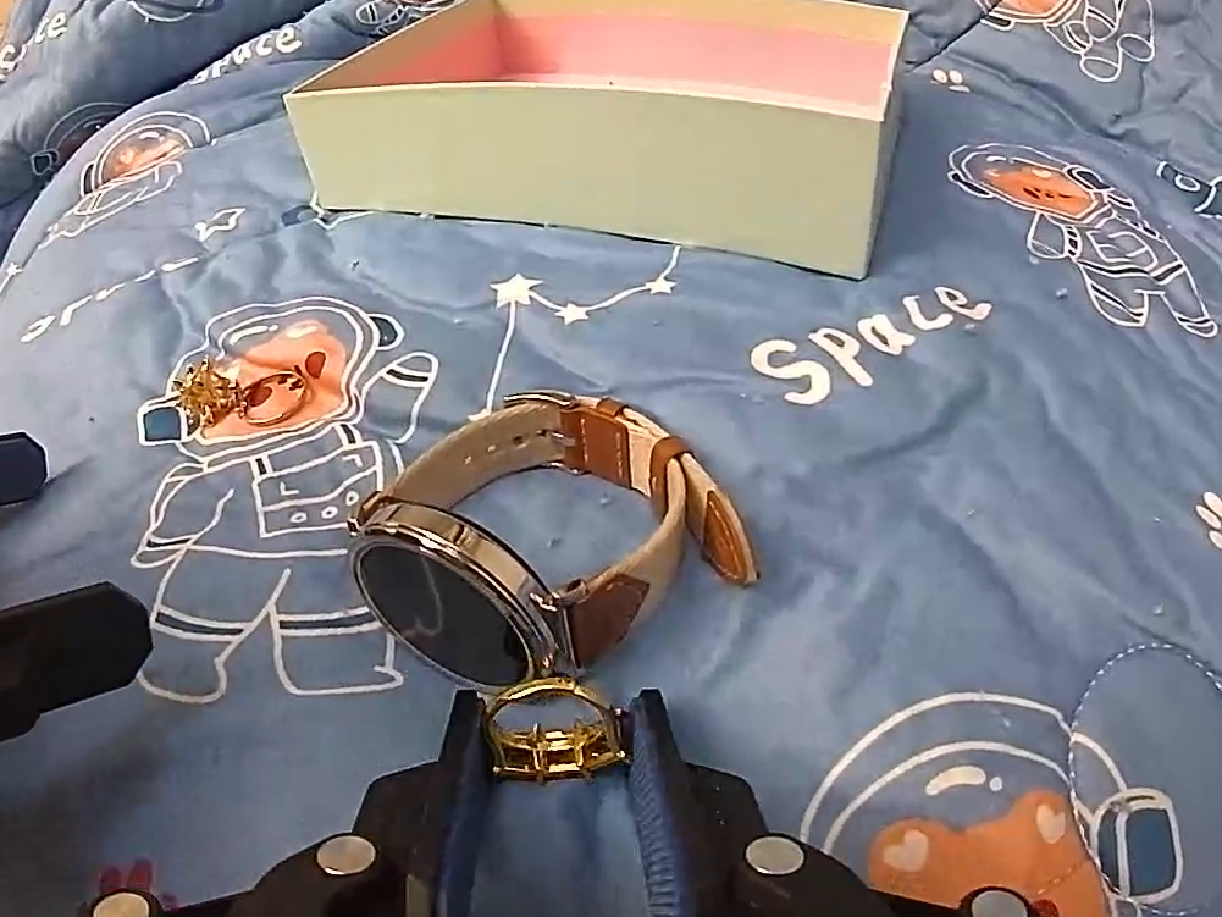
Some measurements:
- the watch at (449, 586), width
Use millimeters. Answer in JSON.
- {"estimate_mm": 64}
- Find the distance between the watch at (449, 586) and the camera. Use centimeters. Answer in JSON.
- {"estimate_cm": 11.6}
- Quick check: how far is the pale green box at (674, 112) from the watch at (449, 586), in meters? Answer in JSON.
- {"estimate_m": 0.140}
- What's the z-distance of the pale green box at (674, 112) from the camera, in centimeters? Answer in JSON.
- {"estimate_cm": 17.6}
